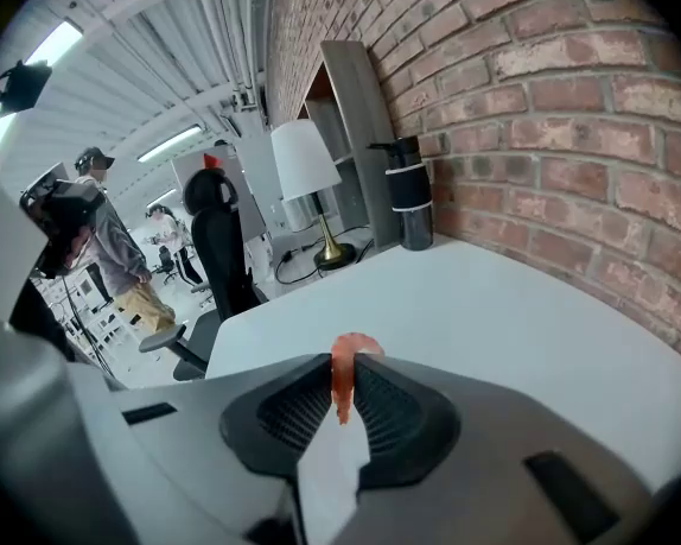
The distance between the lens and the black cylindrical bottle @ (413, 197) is 33.6 centimeters.
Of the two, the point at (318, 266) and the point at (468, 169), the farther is the point at (318, 266).
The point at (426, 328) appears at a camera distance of 23.1 centimeters.
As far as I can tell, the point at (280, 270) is 59.3 centimeters from the camera.
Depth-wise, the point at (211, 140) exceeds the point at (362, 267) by 235.5 centimeters.
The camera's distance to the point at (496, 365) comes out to 15.3 centimeters.
